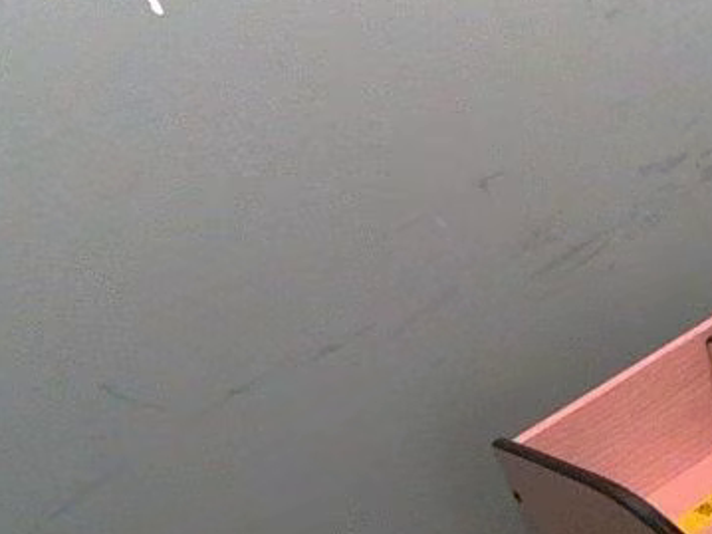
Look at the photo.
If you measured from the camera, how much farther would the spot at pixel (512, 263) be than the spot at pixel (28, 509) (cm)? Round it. Around 6 cm, I think.
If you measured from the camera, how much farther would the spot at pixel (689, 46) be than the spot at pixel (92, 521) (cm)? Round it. Around 7 cm, I think.
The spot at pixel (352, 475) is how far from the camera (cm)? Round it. Maybe 41 cm.
